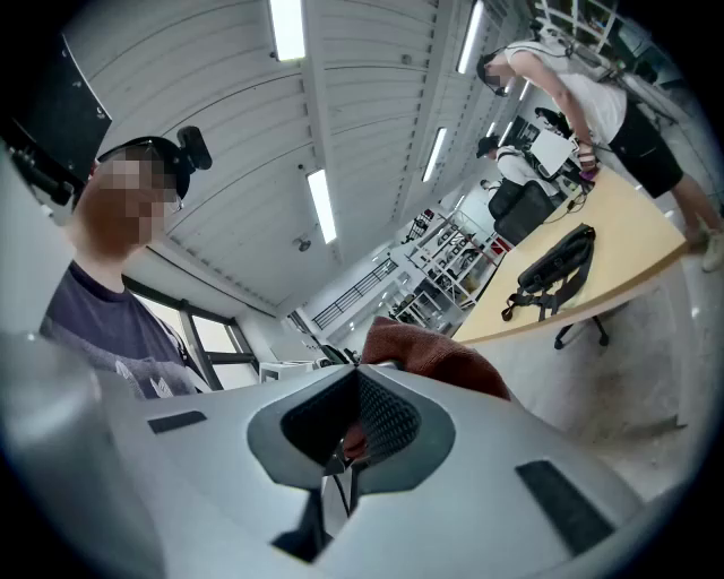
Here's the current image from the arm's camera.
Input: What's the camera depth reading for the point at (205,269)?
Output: 1.63 m
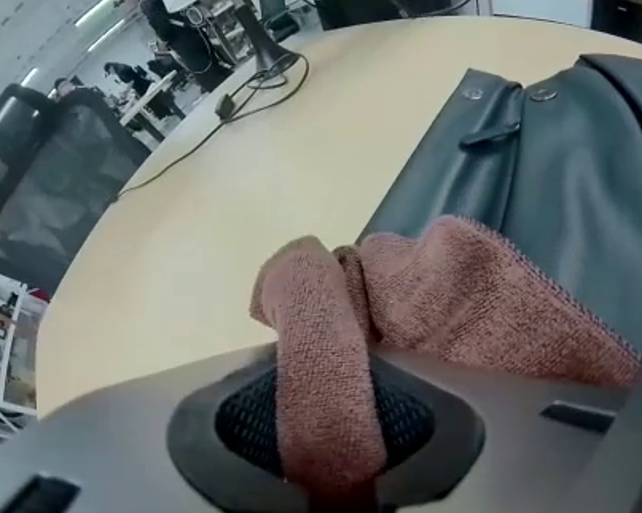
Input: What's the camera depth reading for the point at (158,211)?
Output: 0.30 m
